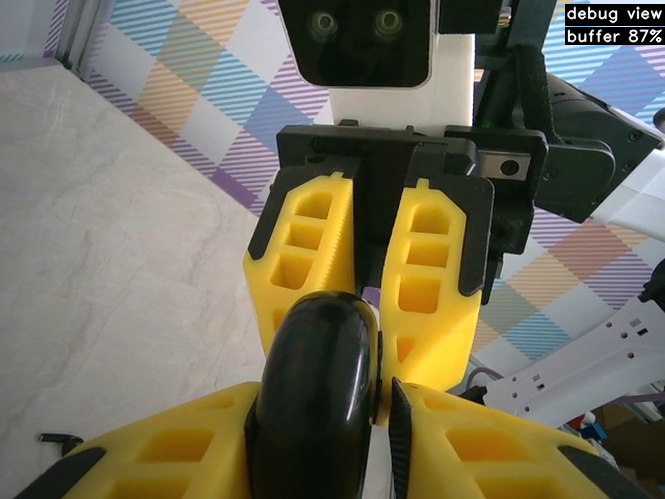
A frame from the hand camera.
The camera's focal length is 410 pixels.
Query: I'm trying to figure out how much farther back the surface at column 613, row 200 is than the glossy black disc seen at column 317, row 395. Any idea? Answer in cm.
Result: Close to 16.5 centimetres.
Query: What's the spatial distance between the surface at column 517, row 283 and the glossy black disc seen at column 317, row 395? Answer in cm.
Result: The distance is about 74.0 centimetres.
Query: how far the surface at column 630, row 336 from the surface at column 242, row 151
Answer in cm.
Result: I get 60.3 centimetres.
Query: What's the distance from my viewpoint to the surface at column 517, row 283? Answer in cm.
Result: Roughly 72.3 centimetres.
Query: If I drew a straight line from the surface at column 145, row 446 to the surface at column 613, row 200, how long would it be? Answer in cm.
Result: 26.4 centimetres
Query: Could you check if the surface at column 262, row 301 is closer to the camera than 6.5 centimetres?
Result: no
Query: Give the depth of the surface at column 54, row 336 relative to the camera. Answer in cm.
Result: Estimated at 36.5 centimetres.
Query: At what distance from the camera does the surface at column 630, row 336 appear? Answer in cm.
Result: The depth is 36.8 centimetres.
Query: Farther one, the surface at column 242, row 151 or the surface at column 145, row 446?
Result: I'd go with the surface at column 242, row 151.
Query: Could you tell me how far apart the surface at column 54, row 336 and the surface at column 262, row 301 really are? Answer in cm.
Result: Roughly 34.9 centimetres in a straight line.
